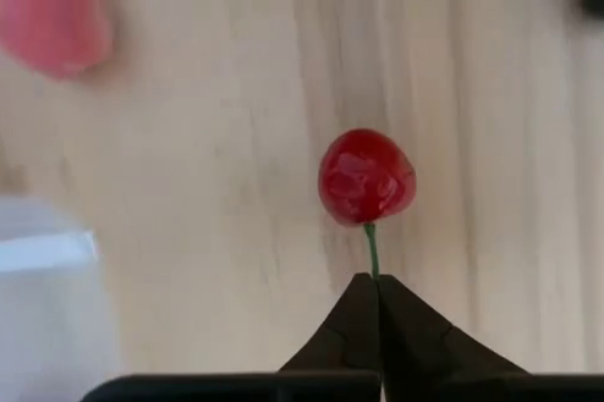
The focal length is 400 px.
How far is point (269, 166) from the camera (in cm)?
13.8
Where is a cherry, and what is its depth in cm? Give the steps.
Pixel: (368, 179)
Endpoints: (337, 220), (412, 166)
Size in pixels = sqrt((412 - 337)**2 + (220 - 166)**2) = 92 px
True size ~ 2.9 cm
Depth = focal length * true size / size in pixels = 400 * 2.9 / 92 = 12.6 cm
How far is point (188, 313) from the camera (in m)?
0.153
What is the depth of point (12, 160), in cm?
14.4
